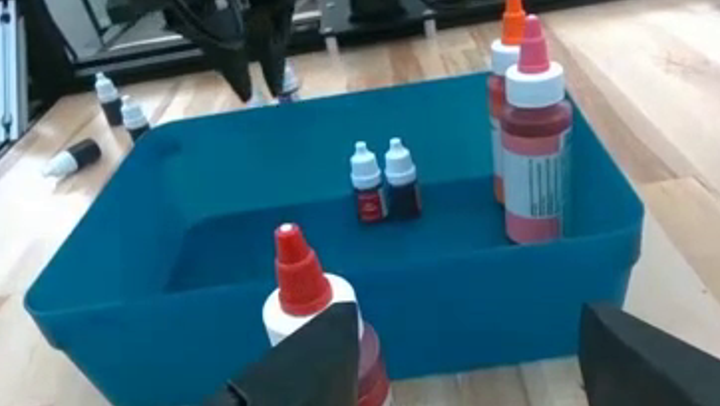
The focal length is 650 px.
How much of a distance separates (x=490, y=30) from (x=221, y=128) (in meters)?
0.388

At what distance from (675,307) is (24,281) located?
38.0 cm

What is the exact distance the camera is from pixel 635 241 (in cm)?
23.4

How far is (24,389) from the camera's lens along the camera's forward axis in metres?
0.331

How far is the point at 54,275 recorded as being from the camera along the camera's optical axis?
0.282 m

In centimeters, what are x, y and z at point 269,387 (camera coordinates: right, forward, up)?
(-1.0, 7.6, -2.1)

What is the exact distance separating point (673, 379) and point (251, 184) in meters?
0.367

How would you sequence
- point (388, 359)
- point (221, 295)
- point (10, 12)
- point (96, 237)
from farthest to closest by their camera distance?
point (10, 12), point (96, 237), point (388, 359), point (221, 295)

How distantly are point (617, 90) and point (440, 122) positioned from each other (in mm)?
186

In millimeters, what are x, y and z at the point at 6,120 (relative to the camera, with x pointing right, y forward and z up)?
(-347, 660, 81)

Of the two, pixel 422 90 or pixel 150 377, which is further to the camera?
pixel 422 90

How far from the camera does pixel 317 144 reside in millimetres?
408

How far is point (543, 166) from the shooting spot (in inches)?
12.33

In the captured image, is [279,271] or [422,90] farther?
[422,90]

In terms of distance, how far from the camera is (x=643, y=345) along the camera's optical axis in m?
0.084

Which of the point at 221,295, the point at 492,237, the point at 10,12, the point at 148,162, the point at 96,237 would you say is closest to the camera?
the point at 221,295

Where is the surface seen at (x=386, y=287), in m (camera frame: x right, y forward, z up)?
(0.010, 0.247, -0.032)

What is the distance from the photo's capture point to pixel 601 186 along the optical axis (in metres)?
0.290

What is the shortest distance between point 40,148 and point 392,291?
49.0cm

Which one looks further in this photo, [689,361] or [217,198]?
[217,198]

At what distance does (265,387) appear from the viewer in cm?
7.6

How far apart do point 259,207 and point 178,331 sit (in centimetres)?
18.3

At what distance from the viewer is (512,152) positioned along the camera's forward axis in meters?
0.319
